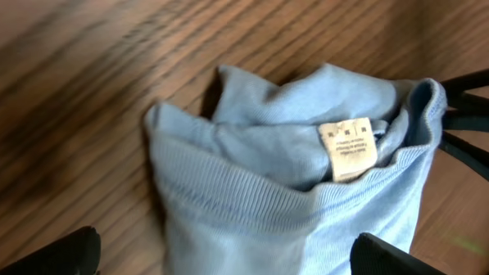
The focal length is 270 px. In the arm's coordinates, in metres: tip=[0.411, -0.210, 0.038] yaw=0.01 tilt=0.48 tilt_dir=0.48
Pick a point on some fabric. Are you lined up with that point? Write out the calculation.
Fabric: at (265, 222)
Where the gripper would land: (205, 216)
Gap right in the picture ≈ 0.025 m
Gap up in the picture ≈ -0.003 m
Picture right, in the arm's axes = (cos(yaw), sin(yaw)) = (cos(0.01), sin(0.01)) = (1.000, 0.010)
Picture up, in the arm's axes = (-sin(yaw), cos(yaw)) = (-0.010, 1.000)
Move = gap right · picture right + gap up · picture up = 0.025 · (1.000, 0.010) + (-0.003) · (-0.010, 1.000) = (0.025, -0.003) m
Target = tip + move = (0.411, -0.210) + (0.025, -0.003) = (0.436, -0.213) m
Length of the move = √(0.025² + (-0.003)²) = 0.025 m
Lined up (within 0.02 m)? 0.025 ≥ 0.02, so no
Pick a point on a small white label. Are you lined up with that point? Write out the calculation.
Small white label: at (347, 137)
Where the gripper would land: (205, 216)
Gap right in the picture ≈ 0.068 m
Gap up in the picture ≈ 0.030 m
Picture right, in the arm's axes = (cos(yaw), sin(yaw)) = (cos(0.01), sin(0.01)) = (1.000, 0.010)
Picture up, in the arm's axes = (-sin(yaw), cos(yaw)) = (-0.010, 1.000)
Move = gap right · picture right + gap up · picture up = 0.068 · (1.000, 0.010) + 0.030 · (-0.010, 1.000) = (0.068, 0.031) m
Target = tip + move = (0.411, -0.210) + (0.068, 0.031) = (0.479, -0.179) m
Length of the move = √(0.068² + 0.031²) = 0.075 m
Lined up (within 0.02 m)? 0.075 ≥ 0.02, so no
